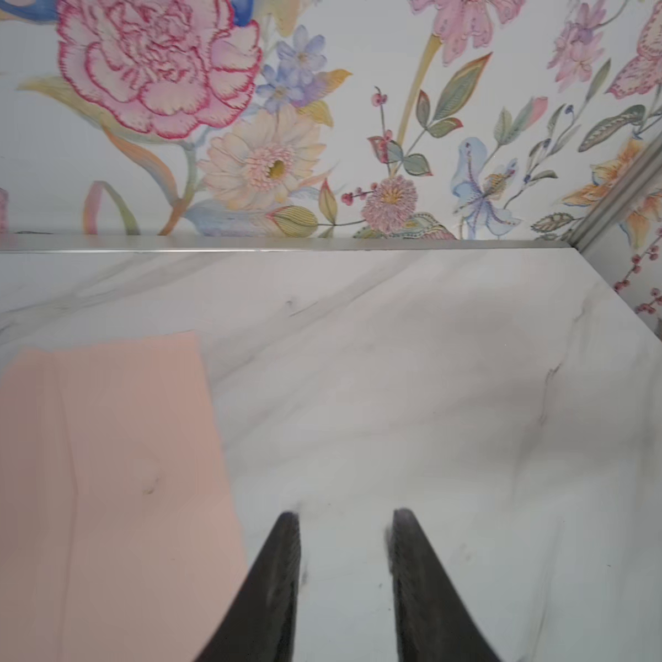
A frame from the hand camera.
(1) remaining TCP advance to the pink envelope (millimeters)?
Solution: 110 millimetres
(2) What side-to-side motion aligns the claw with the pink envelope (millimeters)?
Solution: left 175 millimetres
